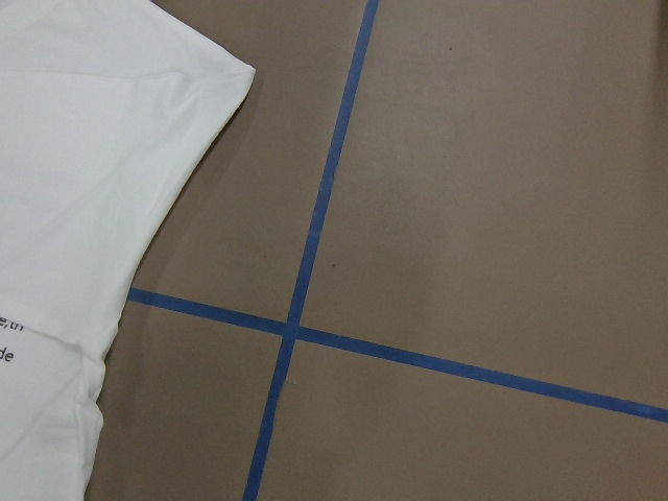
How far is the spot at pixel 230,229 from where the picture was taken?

Depth: 15.0 in.

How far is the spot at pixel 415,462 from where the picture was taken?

Depth: 14.0 in.

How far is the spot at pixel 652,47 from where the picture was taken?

Depth: 16.7 in.

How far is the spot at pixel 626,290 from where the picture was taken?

Depth: 15.2 in.

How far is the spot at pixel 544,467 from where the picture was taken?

Depth: 14.2 in.

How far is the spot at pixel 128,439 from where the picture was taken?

Depth: 13.8 in.

